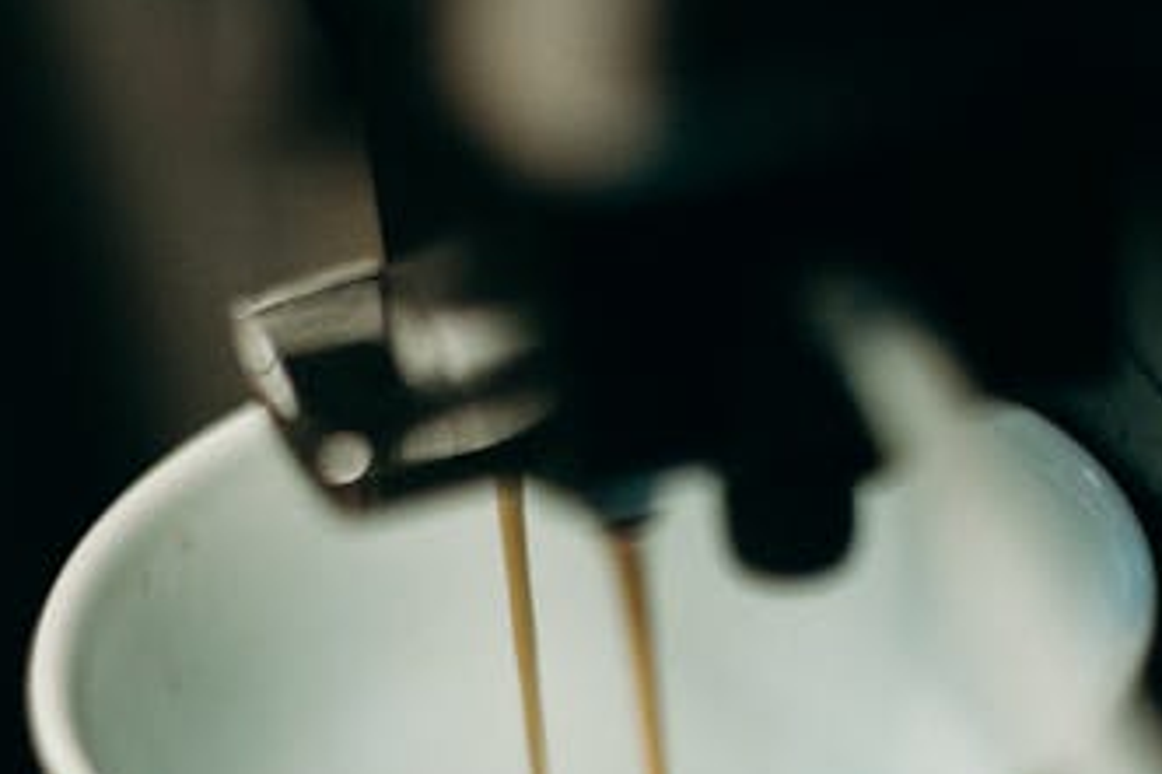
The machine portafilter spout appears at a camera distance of 11 inches.
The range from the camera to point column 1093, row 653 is 13 inches.
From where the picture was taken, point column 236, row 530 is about 15 inches away.
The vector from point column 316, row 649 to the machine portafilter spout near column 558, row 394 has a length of 5 inches.
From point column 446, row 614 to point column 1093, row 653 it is 4 inches.
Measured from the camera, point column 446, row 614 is 16 inches away.
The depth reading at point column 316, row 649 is 16 inches.
